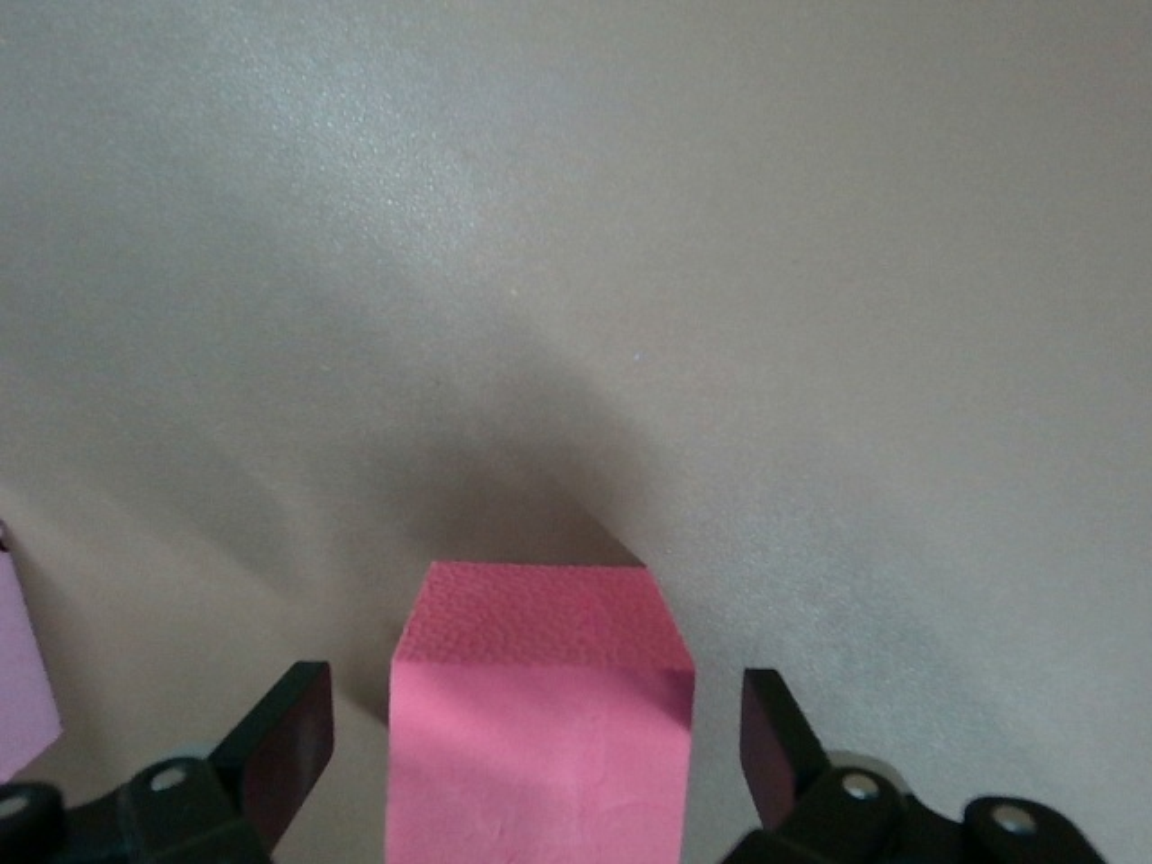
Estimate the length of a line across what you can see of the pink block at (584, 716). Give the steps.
Physical span: about 5.9 cm
Edges: (390, 712), (690, 719)
Span in pixels = sqrt((690 - 390)^2 + (719 - 712)^2) = 300 px
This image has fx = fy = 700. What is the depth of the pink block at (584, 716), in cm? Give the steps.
Depth = focal length * physical span / span in pixels = 700 * 5.9 / 300 = 13.8 cm
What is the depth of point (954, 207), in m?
0.188
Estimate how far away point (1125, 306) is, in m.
0.195
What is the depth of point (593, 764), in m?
0.138
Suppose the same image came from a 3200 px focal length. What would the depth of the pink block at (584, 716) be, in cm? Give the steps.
Depth = focal length * physical span / span in pixels = 3200 * 5.9 / 300 = 62.9 cm
